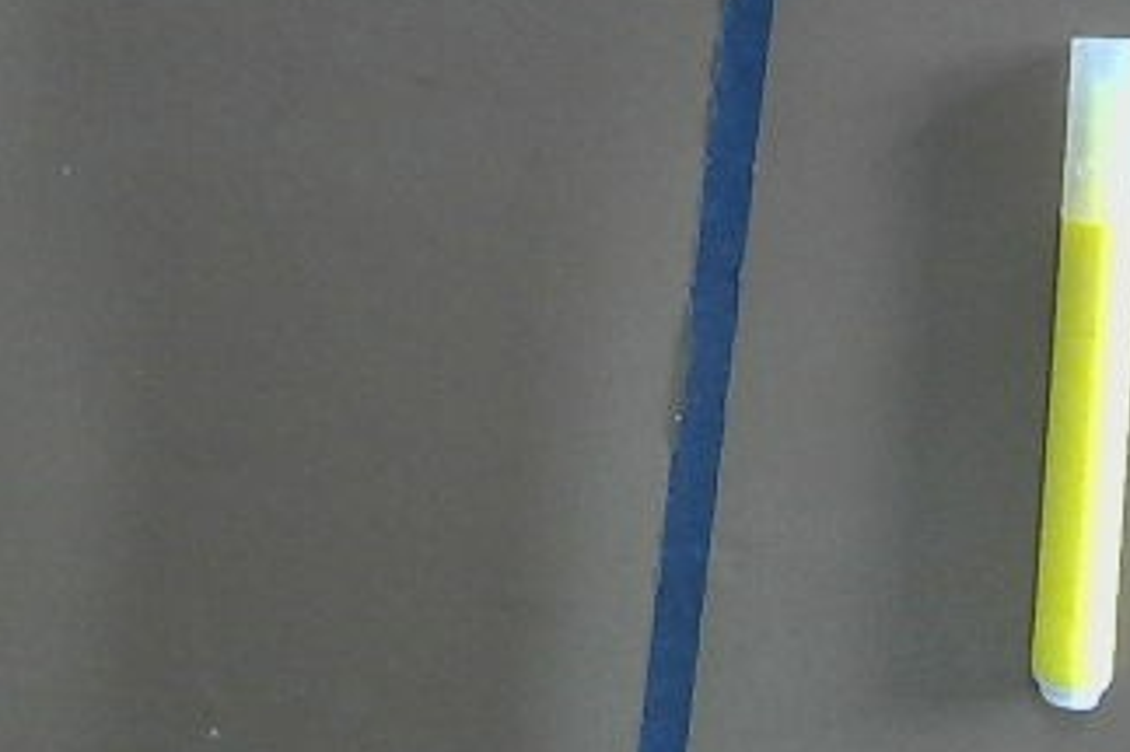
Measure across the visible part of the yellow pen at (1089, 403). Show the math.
Real size ≈ 13.3 cm
Edge pixels: (1070, 708), (1113, 38)
Apparent size = √((1113 − 1070)² + (708 − 38)²) = 671 px
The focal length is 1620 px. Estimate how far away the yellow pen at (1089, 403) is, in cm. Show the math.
Distance = focal length × real size / apparent size = 1620 × 13.3 / 671 = 32.1 cm
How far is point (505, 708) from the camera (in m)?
0.332
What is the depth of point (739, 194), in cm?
32.2
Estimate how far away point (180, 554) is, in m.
0.331
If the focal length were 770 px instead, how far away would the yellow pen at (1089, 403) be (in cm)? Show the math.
Distance = focal length × real size / apparent size = 770 × 13.3 / 671 = 15.3 cm
